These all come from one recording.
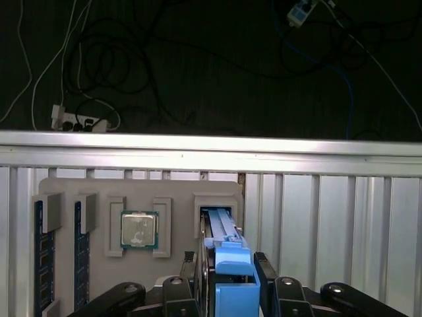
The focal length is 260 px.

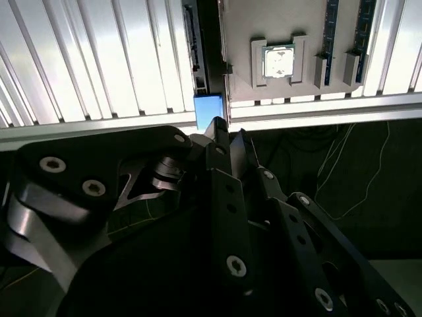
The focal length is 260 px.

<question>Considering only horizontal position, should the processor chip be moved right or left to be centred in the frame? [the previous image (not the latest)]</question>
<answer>right</answer>
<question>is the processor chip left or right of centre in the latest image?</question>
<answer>right</answer>
